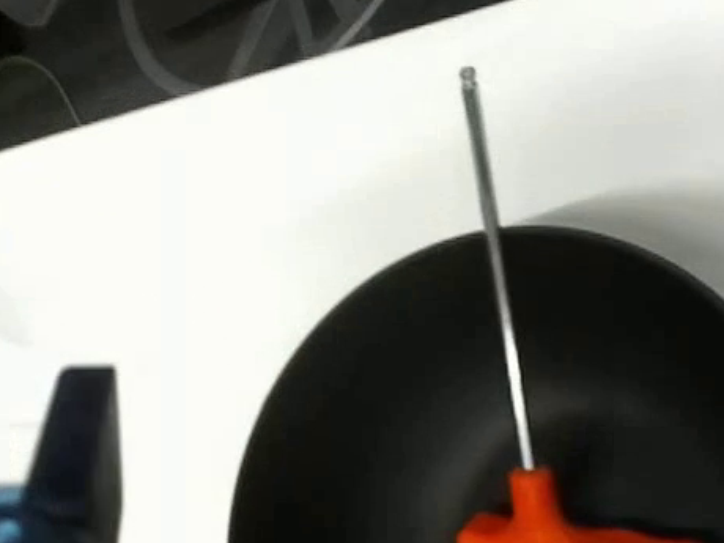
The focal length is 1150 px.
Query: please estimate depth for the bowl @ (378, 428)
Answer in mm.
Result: 411 mm
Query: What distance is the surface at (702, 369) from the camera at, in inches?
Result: 14.2 in
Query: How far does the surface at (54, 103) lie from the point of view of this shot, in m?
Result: 2.171 m
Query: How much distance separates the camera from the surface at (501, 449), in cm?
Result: 40.6 cm
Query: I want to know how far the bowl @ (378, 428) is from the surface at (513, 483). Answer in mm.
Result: 53 mm
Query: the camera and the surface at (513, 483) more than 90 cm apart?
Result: No
